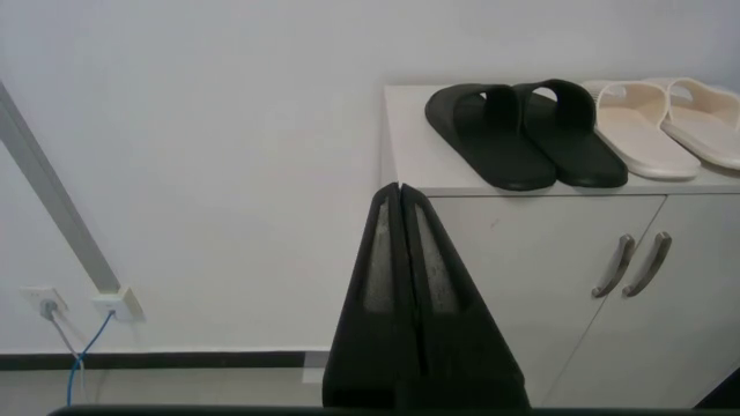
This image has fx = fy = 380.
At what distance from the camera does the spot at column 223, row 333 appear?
77.5 cm
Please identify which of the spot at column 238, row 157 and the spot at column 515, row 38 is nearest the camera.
the spot at column 515, row 38
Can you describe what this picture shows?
A closed black gripper points toward a white wall and a white cabinet with two metal handles, with a black pair and a cream pair of slippers on top of the cabinet and wall outlets with cables at the lower left.
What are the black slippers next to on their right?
A pair of cream slippers
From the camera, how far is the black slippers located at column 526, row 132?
34.4 cm
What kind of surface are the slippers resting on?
The top of a white cabinet
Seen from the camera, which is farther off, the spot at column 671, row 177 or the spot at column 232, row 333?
the spot at column 232, row 333
